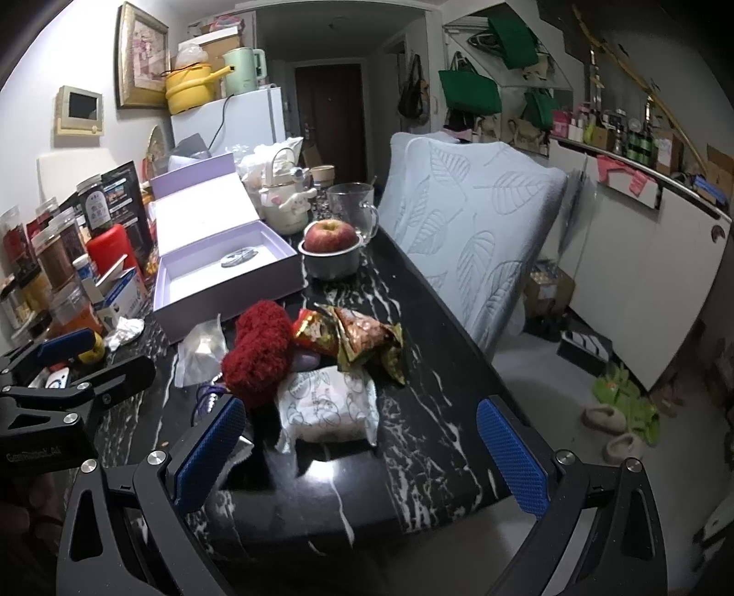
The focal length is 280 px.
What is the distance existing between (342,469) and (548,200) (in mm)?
408

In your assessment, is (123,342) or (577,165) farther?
(577,165)

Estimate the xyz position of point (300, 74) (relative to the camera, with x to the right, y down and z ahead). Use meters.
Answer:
(-0.812, -3.194, 2.709)

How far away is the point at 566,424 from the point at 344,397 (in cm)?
118.8

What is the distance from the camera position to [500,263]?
415mm

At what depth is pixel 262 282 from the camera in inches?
14.81

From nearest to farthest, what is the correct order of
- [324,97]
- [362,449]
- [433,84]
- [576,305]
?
[362,449], [576,305], [433,84], [324,97]

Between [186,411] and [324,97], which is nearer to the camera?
[186,411]

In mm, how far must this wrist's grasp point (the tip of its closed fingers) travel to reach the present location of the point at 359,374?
123

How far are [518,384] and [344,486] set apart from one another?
118.2cm

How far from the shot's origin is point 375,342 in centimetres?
25.7

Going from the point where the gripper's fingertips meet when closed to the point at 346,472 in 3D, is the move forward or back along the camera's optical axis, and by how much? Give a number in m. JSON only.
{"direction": "forward", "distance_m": 0.073}

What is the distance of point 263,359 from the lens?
208mm

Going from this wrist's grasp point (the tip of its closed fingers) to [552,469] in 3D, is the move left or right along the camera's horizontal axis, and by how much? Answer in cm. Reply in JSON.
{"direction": "right", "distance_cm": 5.3}

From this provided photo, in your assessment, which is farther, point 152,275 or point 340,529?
point 152,275

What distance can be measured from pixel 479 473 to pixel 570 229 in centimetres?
160.2

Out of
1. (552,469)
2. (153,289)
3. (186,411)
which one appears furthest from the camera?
(153,289)

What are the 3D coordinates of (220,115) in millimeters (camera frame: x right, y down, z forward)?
(-598, -842, 879)

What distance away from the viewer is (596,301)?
1.15m

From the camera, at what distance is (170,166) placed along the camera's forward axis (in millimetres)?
618

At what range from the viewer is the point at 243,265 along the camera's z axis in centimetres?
49.4

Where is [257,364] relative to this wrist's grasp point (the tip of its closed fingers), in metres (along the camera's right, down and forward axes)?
(-0.081, 0.003, 0.076)

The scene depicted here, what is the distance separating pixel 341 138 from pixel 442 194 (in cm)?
360.8

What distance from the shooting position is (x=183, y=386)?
0.890 feet

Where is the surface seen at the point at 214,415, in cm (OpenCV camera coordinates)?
(-5.2, 3.7, 8.7)

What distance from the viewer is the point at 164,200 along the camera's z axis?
1.716ft
